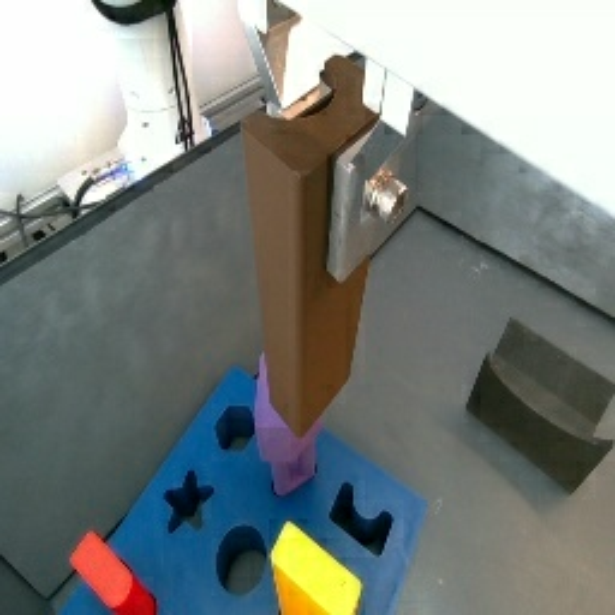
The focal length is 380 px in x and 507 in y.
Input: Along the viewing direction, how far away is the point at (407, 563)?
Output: It's roughly 0.313 m from the lens.
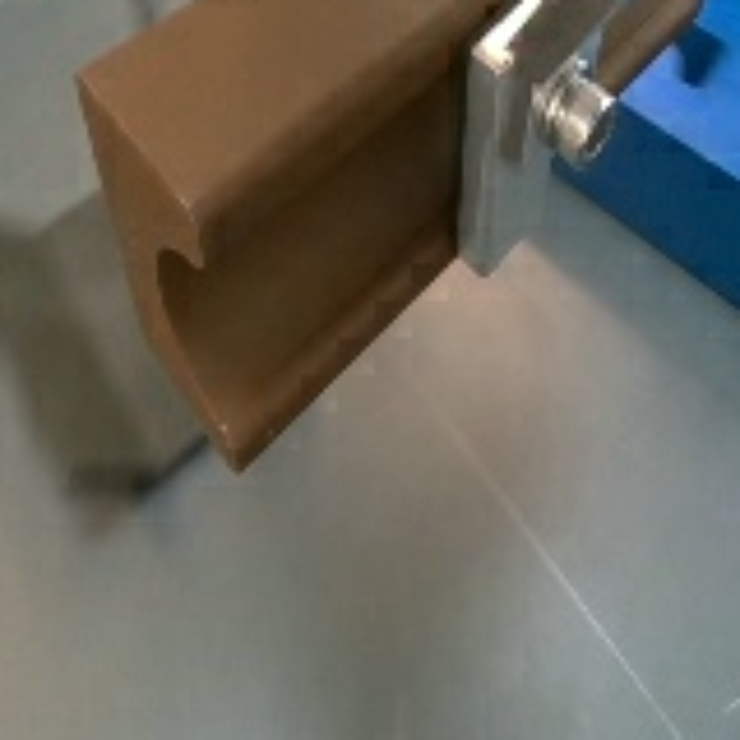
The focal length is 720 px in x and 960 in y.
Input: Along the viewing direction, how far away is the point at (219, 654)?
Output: It's roughly 0.264 m from the lens.
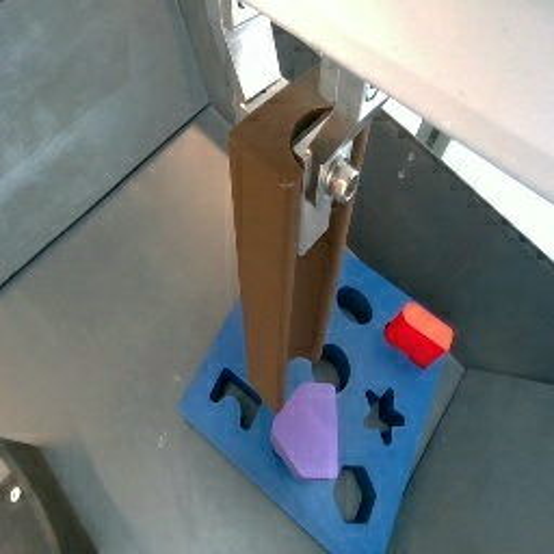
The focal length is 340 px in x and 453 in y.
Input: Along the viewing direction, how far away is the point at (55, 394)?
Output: It's roughly 0.402 m from the lens.
